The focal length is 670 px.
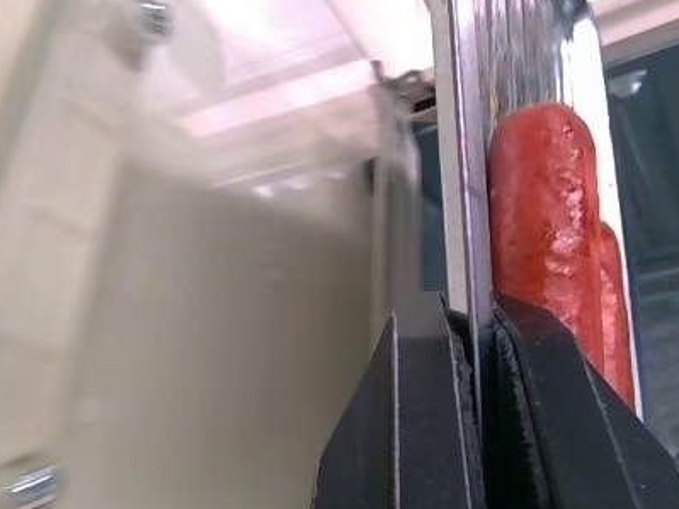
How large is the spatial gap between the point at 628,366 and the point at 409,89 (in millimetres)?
186

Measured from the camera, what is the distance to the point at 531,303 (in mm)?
90

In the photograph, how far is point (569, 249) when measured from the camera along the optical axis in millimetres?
98

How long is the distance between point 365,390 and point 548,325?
0.080ft

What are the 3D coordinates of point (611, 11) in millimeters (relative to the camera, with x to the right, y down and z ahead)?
(100, -89, 244)

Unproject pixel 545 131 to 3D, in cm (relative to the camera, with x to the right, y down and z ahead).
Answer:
(3.2, -1.9, 10.5)

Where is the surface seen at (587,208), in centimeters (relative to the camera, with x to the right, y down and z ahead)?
(3.8, -0.7, 10.3)

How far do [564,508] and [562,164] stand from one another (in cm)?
6.0

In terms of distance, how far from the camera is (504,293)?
97 mm

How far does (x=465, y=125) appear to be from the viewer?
10.2 centimetres

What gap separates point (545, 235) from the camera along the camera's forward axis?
0.322 ft

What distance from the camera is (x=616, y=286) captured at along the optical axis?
0.125 metres

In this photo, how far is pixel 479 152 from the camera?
10.7 centimetres

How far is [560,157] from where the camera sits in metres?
0.103

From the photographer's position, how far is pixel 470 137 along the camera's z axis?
103mm
